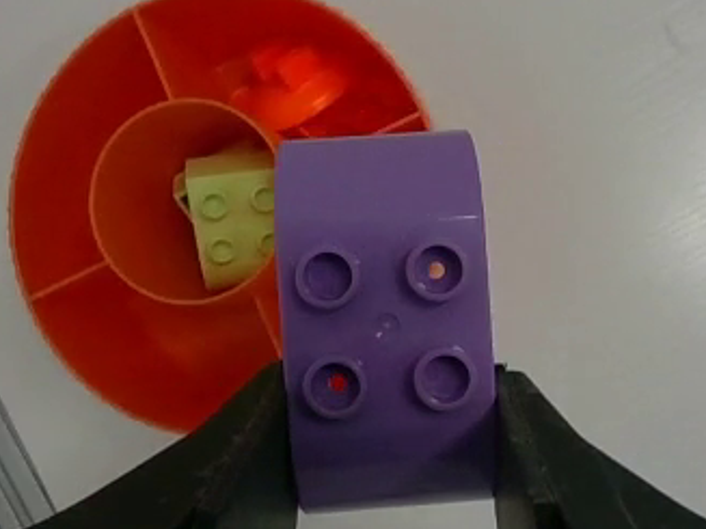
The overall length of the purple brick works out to 5.7 cm.
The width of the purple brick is 3.1 cm.
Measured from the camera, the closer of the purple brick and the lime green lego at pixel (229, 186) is the purple brick.
